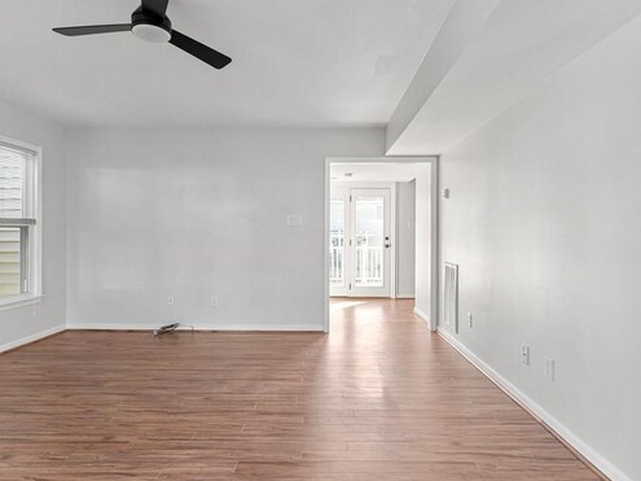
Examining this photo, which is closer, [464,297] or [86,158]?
[464,297]

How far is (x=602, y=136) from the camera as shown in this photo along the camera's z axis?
206 cm

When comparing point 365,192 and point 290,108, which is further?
point 365,192

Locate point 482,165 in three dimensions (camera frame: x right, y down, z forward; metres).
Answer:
(1.45, -0.67, 3.72)

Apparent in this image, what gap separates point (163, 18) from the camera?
2.23 m

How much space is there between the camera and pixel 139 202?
5.32m

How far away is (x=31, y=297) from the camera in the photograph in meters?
4.76

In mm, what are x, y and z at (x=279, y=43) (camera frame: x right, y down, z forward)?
(-282, -1359, 2918)

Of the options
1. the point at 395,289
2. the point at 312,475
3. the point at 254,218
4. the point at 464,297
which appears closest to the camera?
the point at 312,475

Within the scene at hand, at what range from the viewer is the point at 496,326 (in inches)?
135

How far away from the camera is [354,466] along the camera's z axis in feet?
7.14

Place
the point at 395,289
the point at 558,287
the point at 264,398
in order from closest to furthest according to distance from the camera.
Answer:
the point at 558,287, the point at 264,398, the point at 395,289

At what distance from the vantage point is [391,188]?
8.16 meters

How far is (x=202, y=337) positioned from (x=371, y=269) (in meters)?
4.11

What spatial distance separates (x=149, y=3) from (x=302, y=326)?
12.7 ft

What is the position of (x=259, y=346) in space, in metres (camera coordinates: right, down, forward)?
(-0.65, 1.14, 4.55)

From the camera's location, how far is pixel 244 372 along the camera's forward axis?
3670 mm

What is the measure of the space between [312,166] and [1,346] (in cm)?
379

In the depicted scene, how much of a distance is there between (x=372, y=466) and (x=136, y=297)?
4.08 m

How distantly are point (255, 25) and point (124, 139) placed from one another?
131 inches

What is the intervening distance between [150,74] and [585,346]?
3688 millimetres

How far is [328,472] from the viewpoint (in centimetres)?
212

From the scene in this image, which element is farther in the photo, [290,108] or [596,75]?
[290,108]
